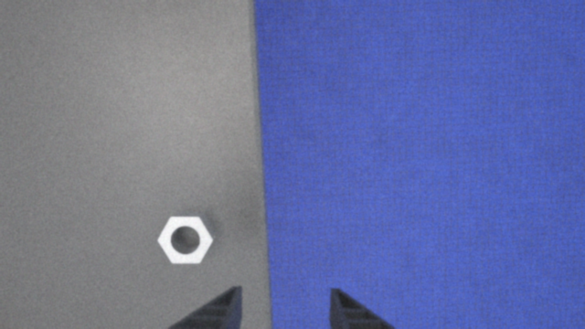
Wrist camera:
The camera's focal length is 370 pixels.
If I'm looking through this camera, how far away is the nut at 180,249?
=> Along the camera's viewing axis, the nut at 180,249 is 6.1in out.
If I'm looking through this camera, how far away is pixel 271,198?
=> Along the camera's viewing axis, pixel 271,198 is 35.4in out.
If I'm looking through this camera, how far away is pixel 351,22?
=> Along the camera's viewing axis, pixel 351,22 is 33.9in out.
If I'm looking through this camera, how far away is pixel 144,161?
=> Along the camera's viewing axis, pixel 144,161 is 6.2in out.
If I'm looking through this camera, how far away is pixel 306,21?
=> Along the camera's viewing axis, pixel 306,21 is 33.8in out.
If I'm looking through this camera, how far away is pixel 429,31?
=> Along the camera's viewing axis, pixel 429,31 is 34.2in out.
